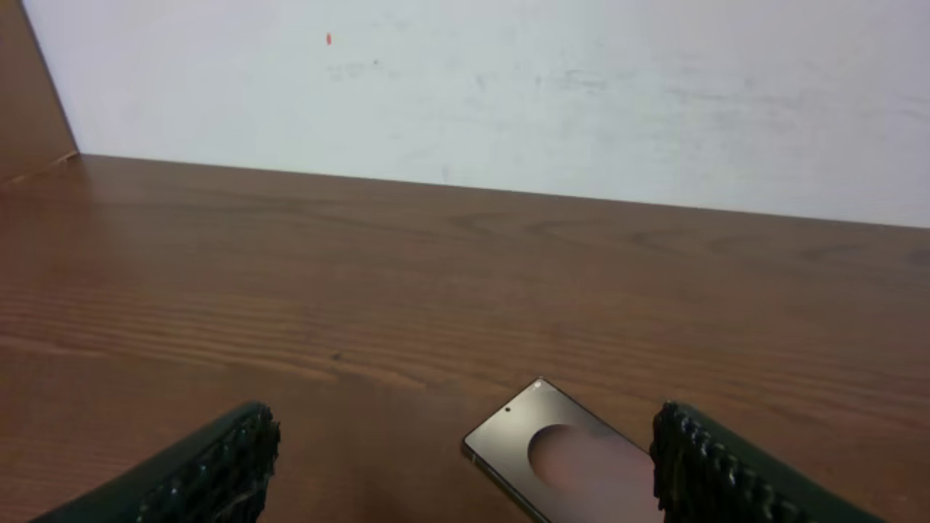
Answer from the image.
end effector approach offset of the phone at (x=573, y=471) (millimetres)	115
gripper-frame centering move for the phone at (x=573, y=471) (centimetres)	right 5.9 / down 15.0
